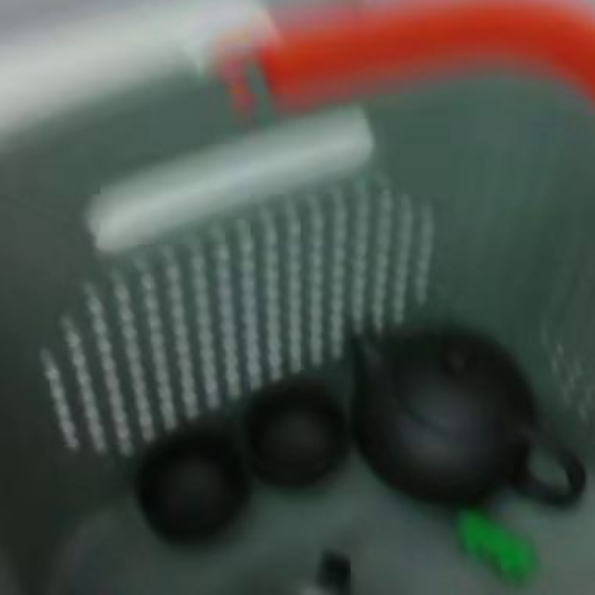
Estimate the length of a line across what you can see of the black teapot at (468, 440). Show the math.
True size ≈ 7.4 cm
Endpoints: (468, 331), (468, 504)
Size in pixels = 504 − 331 = 173 px
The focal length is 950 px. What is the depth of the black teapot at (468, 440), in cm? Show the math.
Distance = focal length × true size ÷ size in pixels = 950 × 7.4 ÷ 173 = 40.6 cm
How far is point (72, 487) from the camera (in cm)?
39.5
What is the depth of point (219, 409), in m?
0.426
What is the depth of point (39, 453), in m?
0.367
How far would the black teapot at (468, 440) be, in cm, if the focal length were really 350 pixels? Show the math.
Distance = focal length × true size ÷ size in pixels = 350 × 7.4 ÷ 173 = 15.0 cm
